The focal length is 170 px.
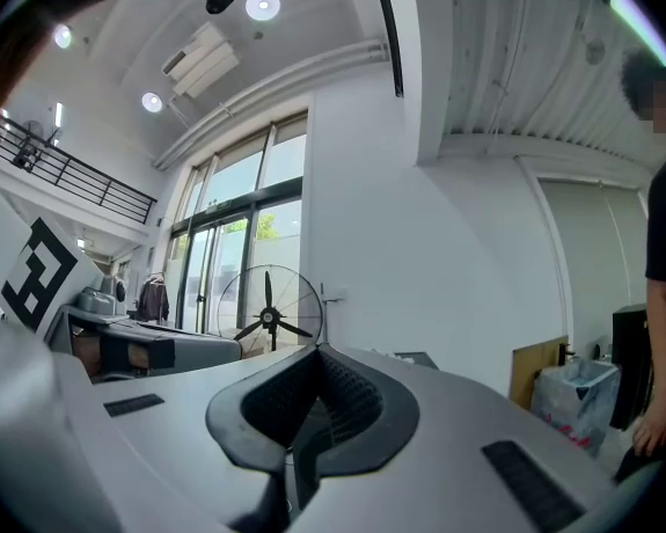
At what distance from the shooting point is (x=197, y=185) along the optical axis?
302.6 cm

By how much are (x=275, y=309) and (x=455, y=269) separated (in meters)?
1.38

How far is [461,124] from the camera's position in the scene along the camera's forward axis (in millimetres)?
1182

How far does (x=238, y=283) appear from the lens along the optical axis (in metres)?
2.06

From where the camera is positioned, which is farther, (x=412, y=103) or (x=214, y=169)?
(x=214, y=169)

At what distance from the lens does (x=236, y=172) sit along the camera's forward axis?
8.612 ft

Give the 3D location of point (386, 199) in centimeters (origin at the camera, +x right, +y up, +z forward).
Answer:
(46.7, 57.3, 143.6)

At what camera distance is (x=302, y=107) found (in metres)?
2.38

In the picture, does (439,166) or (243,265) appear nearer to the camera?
(439,166)

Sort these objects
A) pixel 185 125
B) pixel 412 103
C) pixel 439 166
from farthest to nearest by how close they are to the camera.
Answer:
pixel 185 125 → pixel 439 166 → pixel 412 103

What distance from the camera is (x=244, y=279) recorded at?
2.00 metres

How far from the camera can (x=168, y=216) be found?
272.7 cm

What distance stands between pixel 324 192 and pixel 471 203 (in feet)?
4.38

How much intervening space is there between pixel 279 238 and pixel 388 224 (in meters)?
1.26

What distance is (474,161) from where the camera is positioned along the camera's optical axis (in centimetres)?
127.4

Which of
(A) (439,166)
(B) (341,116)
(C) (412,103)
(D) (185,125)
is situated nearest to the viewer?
(C) (412,103)

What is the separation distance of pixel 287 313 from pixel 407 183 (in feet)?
5.05

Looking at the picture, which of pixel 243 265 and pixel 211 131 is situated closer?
pixel 243 265

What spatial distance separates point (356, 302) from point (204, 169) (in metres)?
4.38

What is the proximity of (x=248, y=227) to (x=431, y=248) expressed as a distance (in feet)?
6.96

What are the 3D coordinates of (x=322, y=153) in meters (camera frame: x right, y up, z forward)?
(-0.106, 1.256, 1.736)

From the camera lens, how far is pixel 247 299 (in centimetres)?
192.0

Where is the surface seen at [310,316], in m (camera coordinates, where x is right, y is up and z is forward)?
(-0.167, -0.390, 1.328)
